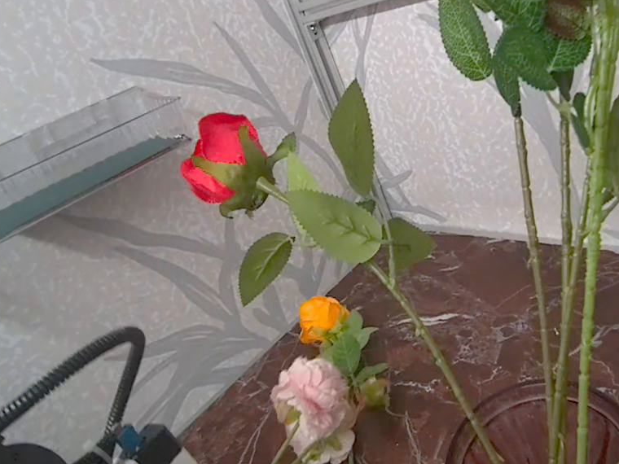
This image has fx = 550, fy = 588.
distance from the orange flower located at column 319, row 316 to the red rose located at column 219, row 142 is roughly 440 mm
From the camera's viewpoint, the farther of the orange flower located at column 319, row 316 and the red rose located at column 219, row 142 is the orange flower.
